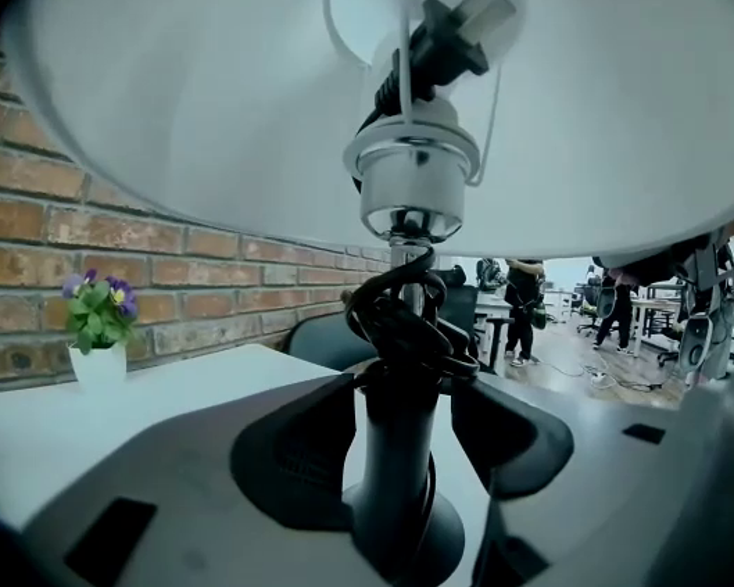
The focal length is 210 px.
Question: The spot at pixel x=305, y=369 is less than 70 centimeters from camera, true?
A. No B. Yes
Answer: B

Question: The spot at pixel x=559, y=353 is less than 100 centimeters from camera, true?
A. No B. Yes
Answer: A

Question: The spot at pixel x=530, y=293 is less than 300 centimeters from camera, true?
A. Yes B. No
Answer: A

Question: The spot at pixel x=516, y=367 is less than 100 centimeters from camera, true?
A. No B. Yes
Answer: A

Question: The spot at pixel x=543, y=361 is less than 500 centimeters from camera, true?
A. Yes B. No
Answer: A

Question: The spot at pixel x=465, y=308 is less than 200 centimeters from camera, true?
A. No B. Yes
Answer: B

